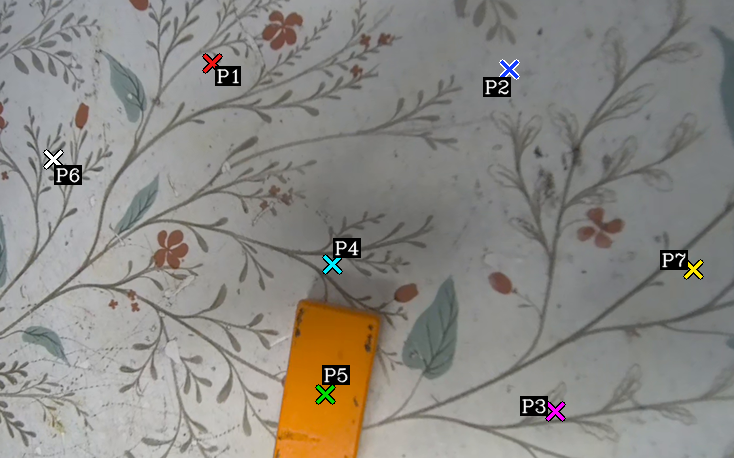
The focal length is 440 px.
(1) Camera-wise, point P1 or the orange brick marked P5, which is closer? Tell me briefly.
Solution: Should be the orange brick marked P5.
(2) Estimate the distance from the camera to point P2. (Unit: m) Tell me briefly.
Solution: 0.163 m.
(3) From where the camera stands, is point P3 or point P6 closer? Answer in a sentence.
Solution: Point P3 is the nearer one.
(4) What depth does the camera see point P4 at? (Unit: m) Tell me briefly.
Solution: Roughly 0.163 m.
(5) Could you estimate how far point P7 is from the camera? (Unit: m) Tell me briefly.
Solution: Roughly 0.152 m.
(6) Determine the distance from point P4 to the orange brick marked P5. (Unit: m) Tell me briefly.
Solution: ~0.044 m
